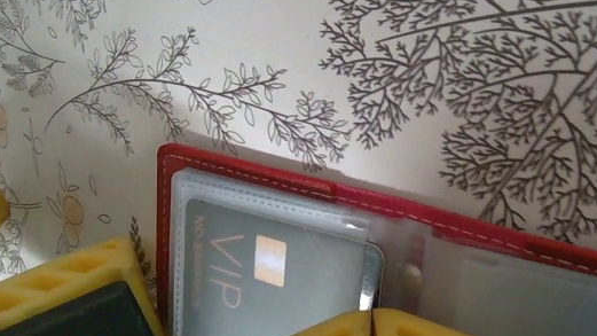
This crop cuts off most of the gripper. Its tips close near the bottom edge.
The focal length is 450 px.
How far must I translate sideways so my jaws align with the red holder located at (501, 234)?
Probably 2.5 centimetres to the right.
